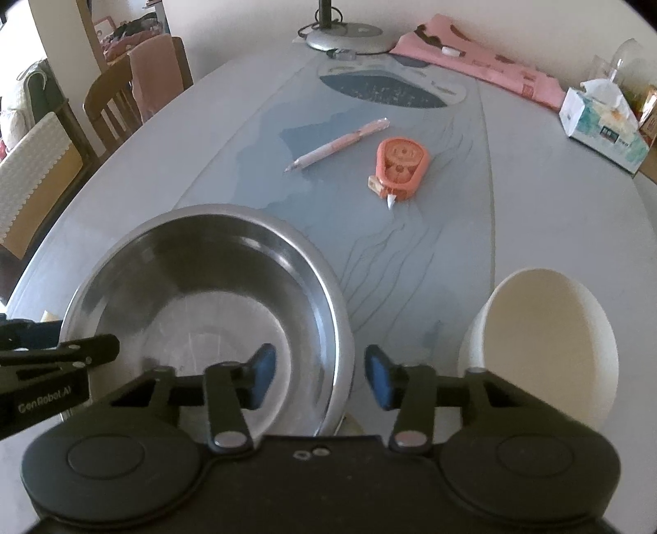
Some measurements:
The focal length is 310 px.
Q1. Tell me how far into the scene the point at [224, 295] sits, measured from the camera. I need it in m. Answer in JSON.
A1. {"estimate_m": 0.216}

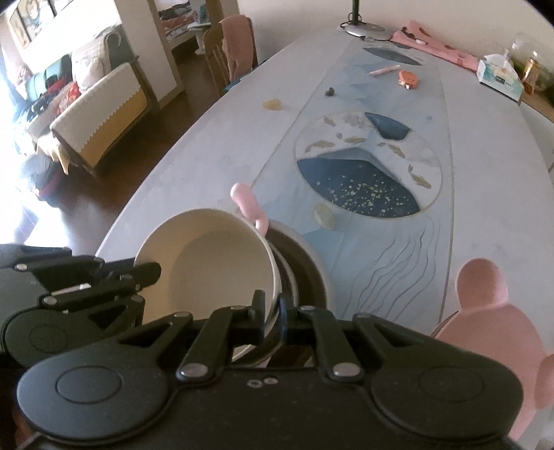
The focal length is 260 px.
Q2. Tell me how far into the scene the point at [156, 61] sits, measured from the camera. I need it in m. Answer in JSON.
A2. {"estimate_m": 1.607}

